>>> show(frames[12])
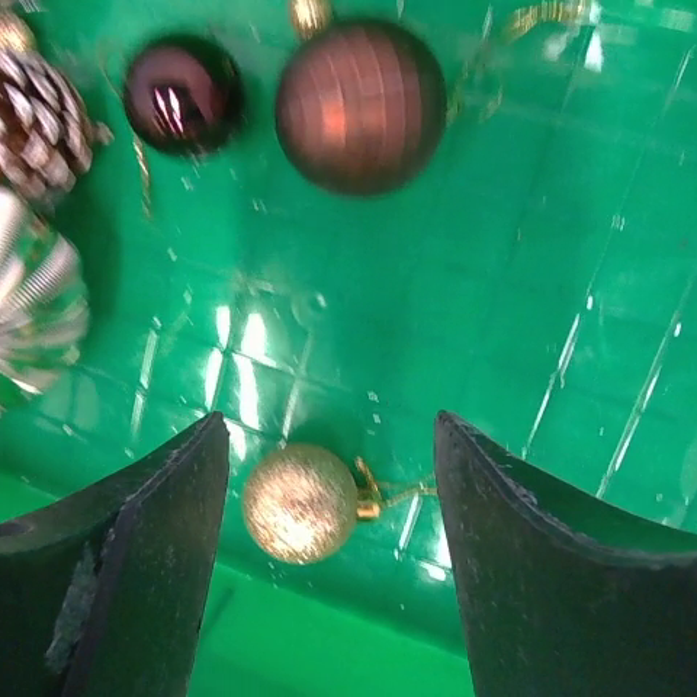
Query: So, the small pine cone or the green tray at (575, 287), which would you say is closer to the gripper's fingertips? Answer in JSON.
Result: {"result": "green tray"}
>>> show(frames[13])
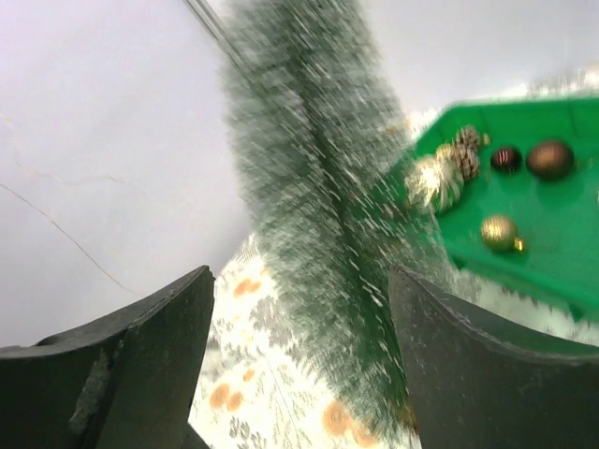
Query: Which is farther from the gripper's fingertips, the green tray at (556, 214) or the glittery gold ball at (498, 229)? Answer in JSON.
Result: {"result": "green tray"}
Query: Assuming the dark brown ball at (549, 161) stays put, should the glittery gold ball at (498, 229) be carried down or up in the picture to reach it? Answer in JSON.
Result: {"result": "up"}
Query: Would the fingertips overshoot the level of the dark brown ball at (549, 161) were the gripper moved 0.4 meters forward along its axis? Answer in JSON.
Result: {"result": true}
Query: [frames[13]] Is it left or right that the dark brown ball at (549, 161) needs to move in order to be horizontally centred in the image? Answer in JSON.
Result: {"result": "left"}
